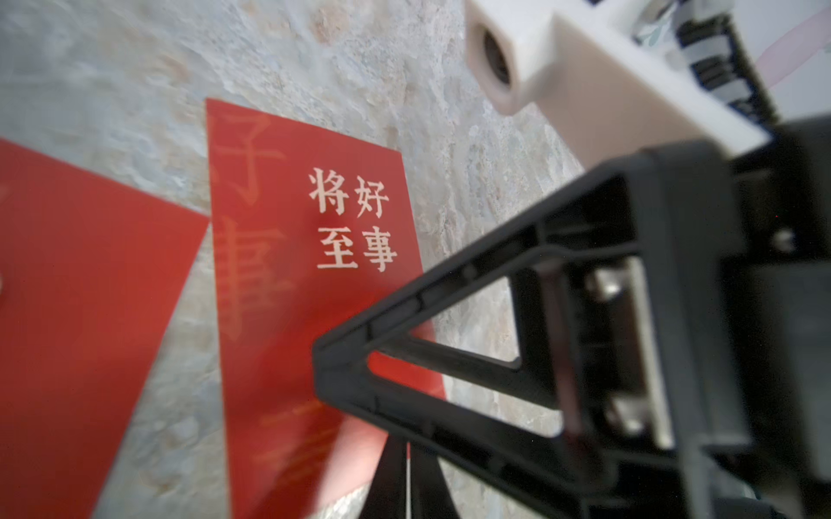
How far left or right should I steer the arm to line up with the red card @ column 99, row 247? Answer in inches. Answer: Left 3.4 inches.
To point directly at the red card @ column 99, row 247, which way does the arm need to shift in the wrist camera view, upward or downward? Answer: Up.
